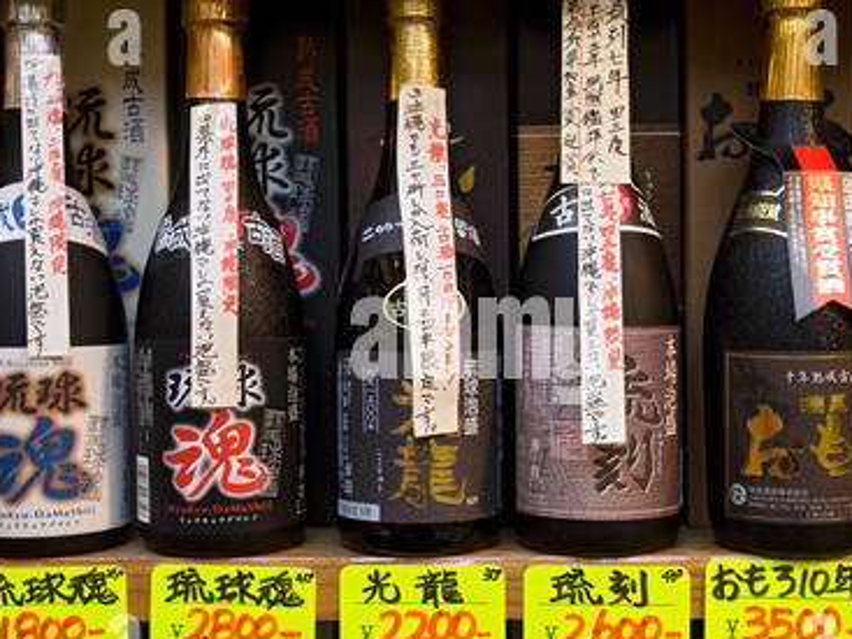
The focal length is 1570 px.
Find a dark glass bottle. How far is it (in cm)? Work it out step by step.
Position in the image: (549, 400)
Opposite edges: (576, 187), (600, 554)
Size in the image = sqrt((600 - 576)^2 + (554 - 187)^2) = 368 px
Physical size: about 18.1 cm
Distance from the camera = focal length * physical size / size in the image = 1570 * 18.1 / 368 = 77.2 cm
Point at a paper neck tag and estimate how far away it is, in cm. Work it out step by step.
Position in the image: (430, 256)
Opposite edges: (421, 89), (439, 433)
Size in the image = sqrt((439 - 421)^2 + (433 - 89)^2) = 344 px
Physical size: about 17.0 cm
Distance from the camera = focal length * physical size / size in the image = 1570 * 17.0 / 344 = 77.6 cm
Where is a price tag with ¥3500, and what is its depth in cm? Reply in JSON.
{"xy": [790, 616], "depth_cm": 75.2}
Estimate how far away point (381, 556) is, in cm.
77.4
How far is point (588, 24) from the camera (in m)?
0.784
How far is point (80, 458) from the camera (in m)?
0.784
